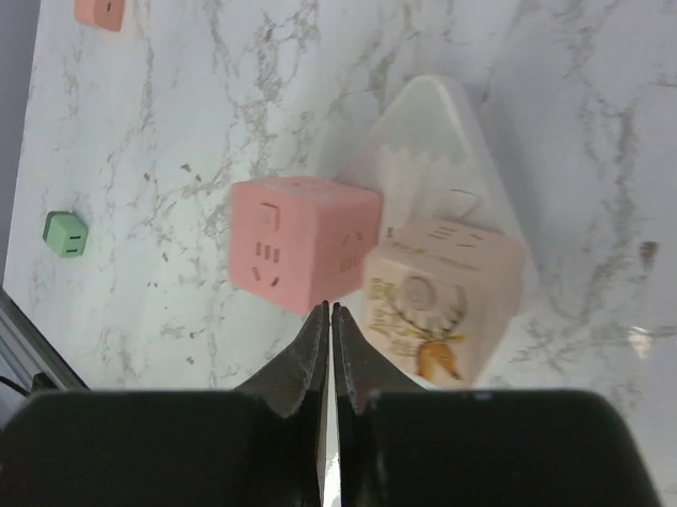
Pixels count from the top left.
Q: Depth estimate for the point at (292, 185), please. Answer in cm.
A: 22.1cm
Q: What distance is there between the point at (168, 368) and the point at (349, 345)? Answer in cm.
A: 37.2cm
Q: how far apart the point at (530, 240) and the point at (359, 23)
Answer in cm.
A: 18.5cm
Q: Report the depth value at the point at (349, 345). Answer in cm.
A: 10.4cm
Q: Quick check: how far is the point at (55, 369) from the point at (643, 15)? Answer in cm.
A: 68.3cm
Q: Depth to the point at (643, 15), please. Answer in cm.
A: 20.6cm
